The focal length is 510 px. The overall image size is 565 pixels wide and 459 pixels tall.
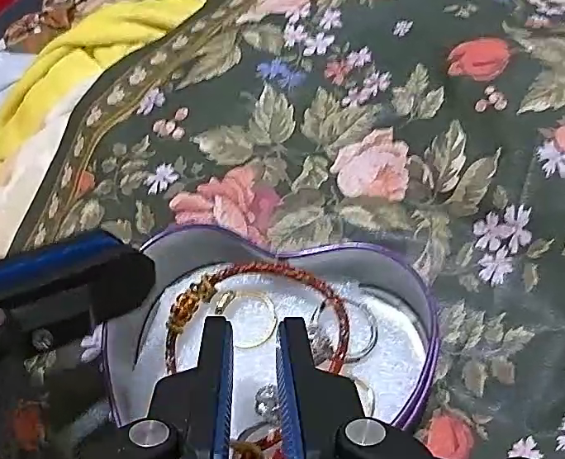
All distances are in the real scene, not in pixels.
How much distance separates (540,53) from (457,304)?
0.114 metres

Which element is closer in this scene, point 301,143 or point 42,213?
point 301,143

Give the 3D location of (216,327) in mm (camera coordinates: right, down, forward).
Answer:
(-15, 23, 116)

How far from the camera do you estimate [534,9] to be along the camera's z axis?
9.17 inches

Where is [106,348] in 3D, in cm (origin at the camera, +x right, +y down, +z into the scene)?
(-5.4, 3.7, 14.8)

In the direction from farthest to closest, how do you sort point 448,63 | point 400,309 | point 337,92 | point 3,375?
1. point 337,92
2. point 448,63
3. point 400,309
4. point 3,375

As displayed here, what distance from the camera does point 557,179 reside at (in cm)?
16.2

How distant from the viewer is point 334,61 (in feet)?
0.787

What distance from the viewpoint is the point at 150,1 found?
1.360 feet

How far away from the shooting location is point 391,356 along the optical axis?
5.48 inches

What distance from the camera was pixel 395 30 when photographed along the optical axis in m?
0.238

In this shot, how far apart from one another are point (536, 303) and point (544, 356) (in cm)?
1.8

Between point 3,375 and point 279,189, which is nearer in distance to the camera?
point 3,375

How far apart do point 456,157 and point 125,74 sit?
0.648 feet

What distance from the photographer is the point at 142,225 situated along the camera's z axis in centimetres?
20.9

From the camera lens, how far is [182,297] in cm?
16.0

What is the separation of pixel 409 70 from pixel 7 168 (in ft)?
0.861

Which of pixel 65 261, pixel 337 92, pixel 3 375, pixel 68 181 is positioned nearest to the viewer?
pixel 3 375

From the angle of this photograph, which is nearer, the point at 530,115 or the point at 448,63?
the point at 530,115

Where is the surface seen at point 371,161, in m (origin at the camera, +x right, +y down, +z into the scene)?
(0.036, -0.028, 0.206)

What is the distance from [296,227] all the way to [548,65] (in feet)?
0.413

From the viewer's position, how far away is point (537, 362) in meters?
0.149

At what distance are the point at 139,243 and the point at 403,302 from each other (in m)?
0.115
